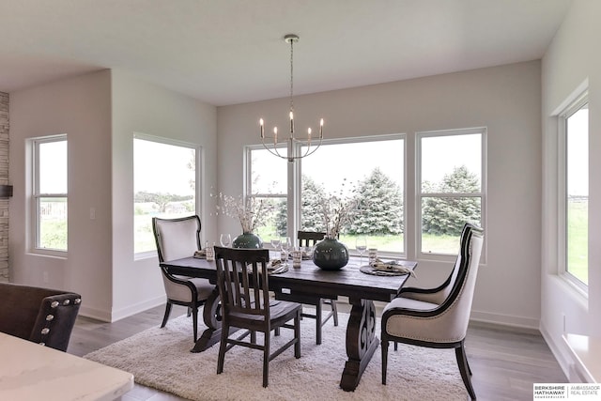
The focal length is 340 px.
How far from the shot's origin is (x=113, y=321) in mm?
3697

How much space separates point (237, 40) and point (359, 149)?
2089mm

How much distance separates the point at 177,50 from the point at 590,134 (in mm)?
3385

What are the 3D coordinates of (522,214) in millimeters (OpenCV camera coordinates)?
(2296, 146, 3564)

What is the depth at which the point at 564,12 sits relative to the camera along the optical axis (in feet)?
8.53

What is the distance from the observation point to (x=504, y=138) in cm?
363

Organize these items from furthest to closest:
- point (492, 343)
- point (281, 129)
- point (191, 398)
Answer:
point (281, 129), point (492, 343), point (191, 398)

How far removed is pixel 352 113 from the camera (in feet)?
14.4

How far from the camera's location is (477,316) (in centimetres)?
375

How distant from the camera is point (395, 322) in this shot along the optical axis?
240 centimetres

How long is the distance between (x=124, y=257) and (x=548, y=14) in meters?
4.58

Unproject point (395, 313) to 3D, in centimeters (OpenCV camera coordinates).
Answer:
(66, 79, 240)

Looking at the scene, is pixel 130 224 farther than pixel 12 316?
Yes

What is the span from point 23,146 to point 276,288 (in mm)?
4121

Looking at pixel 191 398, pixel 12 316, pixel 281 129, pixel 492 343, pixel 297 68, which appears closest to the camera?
pixel 12 316

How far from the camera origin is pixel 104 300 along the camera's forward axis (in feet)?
12.4

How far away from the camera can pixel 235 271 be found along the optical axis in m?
2.47

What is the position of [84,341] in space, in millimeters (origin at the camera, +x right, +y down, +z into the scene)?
(-1996, 1304, 3193)

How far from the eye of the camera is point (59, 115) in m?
4.14

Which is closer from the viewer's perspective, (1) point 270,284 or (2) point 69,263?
(1) point 270,284

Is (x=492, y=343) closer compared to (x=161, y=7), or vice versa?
(x=161, y=7)

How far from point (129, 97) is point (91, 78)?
0.44 m

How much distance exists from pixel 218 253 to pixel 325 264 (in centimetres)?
88
